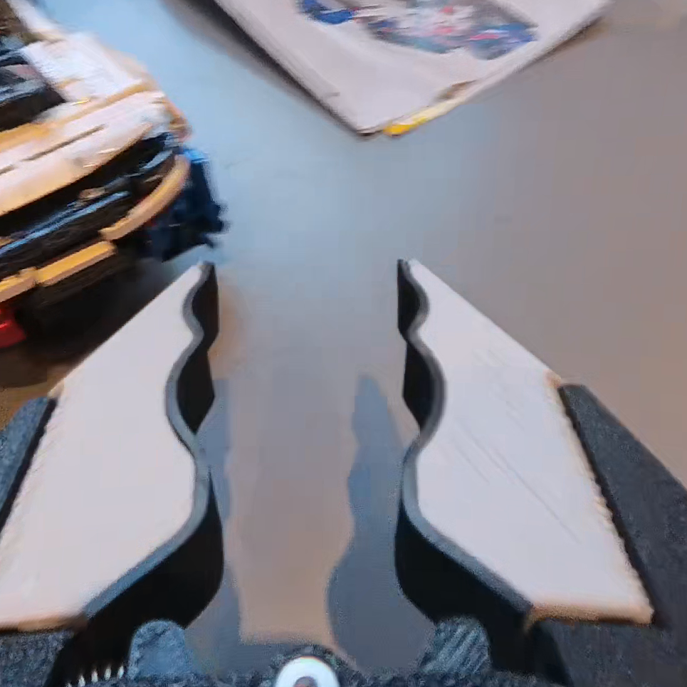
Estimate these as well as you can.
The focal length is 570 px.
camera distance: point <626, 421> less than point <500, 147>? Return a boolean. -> true
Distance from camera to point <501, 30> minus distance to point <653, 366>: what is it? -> 5.2 in
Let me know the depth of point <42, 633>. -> 2.3 in
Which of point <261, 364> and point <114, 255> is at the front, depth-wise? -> point <114, 255>
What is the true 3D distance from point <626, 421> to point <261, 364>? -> 5.2 in
